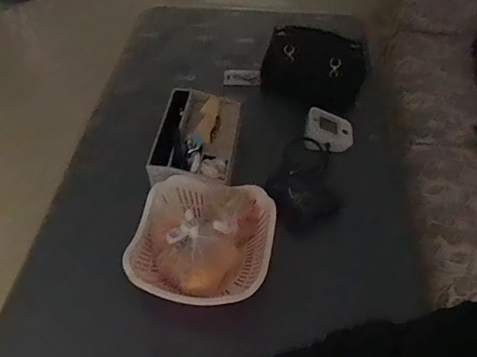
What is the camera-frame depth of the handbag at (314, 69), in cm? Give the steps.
Edge pixels: (266, 51), (363, 82)
Physical size across the view ≈ 26.1 cm
Size in the image = √((363 - 266)² + (82 - 51)²) = 102 px
Focal length ≈ 420 px
Distance = focal length × physical size / size in the image = 420 × 26.1 / 102 = 107.5 cm
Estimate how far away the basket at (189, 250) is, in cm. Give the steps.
Edge pixels: (124, 250), (271, 250)
Physical size across the view ≈ 28.1 cm
Size in the image = 271 - 124 = 147 px
Distance = focal length × physical size / size in the image = 420 × 28.1 / 147 = 80.3 cm
